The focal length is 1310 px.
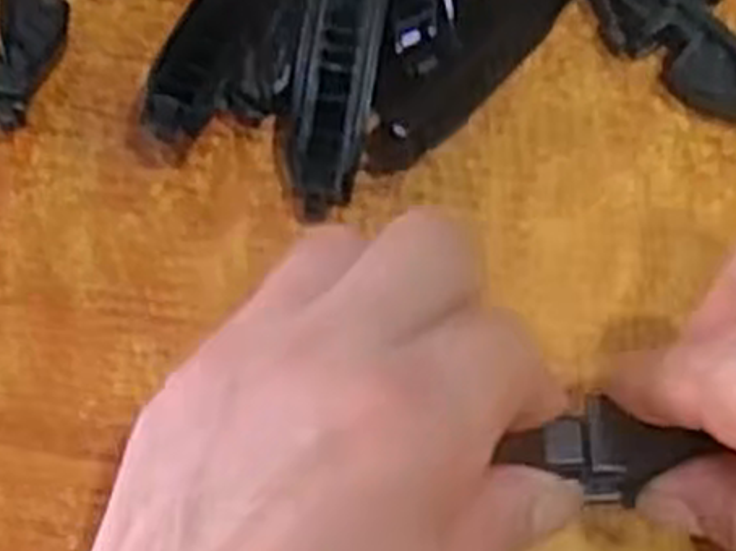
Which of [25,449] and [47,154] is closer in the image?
[25,449]

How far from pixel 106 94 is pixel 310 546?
0.569ft

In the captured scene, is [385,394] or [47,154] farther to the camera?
[47,154]

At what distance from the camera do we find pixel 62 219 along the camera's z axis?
33.6 centimetres

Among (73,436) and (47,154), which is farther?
(47,154)

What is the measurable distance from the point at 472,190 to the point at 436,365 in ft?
0.355

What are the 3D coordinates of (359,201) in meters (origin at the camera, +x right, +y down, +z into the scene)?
(-0.002, -0.019, 0.342)

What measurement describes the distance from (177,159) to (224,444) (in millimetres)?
124

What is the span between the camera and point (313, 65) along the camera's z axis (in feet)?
1.112

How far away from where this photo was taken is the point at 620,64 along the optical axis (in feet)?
1.199

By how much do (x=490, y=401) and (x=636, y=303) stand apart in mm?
95

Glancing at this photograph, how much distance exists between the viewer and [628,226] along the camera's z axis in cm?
34.1

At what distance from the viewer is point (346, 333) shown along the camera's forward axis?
0.248m

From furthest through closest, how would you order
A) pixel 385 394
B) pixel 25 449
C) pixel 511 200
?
pixel 511 200 > pixel 25 449 > pixel 385 394

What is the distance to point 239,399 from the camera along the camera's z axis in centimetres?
24.5

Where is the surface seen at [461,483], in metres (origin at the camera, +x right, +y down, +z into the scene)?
(0.017, 0.038, 0.237)

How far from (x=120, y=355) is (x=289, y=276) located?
68 millimetres

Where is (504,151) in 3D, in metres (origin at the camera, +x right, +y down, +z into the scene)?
(0.037, -0.033, 0.352)

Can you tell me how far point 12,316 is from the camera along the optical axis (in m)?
0.320

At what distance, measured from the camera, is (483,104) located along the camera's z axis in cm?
35.9

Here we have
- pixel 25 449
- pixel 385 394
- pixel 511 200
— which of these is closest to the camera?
pixel 385 394

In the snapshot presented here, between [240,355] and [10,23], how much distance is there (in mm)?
142

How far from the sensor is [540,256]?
0.334 metres
